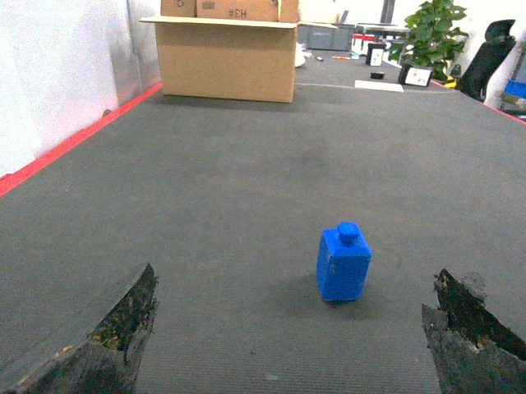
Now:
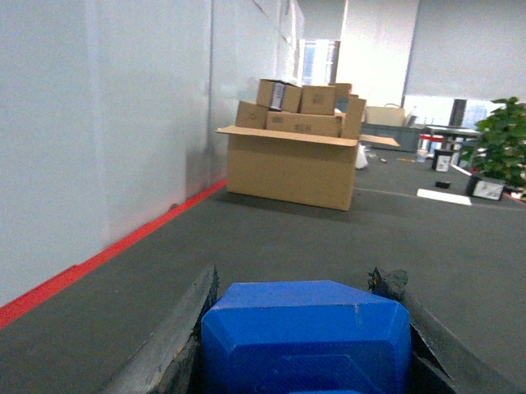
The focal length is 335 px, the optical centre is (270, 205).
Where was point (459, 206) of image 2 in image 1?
[393, 93]
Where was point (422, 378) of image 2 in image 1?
on the gripper
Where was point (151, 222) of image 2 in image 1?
[86, 128]
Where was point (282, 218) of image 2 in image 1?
[226, 114]
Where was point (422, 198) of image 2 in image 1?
[360, 88]
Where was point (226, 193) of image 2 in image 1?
[163, 95]
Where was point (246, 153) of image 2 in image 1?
[177, 48]
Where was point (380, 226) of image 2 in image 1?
[323, 113]
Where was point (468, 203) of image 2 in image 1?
[401, 90]
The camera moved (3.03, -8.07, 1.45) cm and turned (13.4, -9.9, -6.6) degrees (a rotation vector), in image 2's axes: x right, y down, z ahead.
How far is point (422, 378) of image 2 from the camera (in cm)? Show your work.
Same point in image 1: it moves with the camera, so can't triangulate
Depth by eye ≈ 6.6 cm
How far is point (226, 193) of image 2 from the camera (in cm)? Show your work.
Same point in image 1: (163, 95)
Lens distortion: small
Corrected for the turn = (163, 95) rotated by (-13.4, 9.9, 6.6) degrees = (235, 172)
Parallax in y = 172 - 193 = -21 px
Pixels from centre = 172 - 205 = -33 px
Depth = (focal length · move down - pixels from centre · move ahead) / parallax = (335 · (-8.07) - (-33) · 1.45) / (-21) = (-2703.45 - (-47.85)) / (-21) = -2655.6 / (-21) = 126.5 cm
